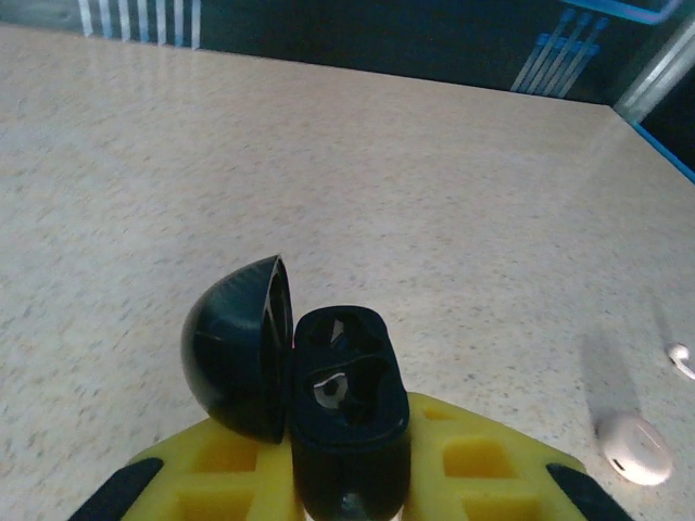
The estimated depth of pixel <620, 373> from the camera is 0.363 m.
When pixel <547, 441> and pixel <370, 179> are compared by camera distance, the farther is pixel <370, 179>.
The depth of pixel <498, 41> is 0.622 m.
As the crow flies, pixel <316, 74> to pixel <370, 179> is 0.204 m.
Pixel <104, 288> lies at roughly 0.280 m from the camera.
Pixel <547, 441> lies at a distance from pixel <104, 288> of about 0.325 m.
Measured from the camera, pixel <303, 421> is 0.065 m away.
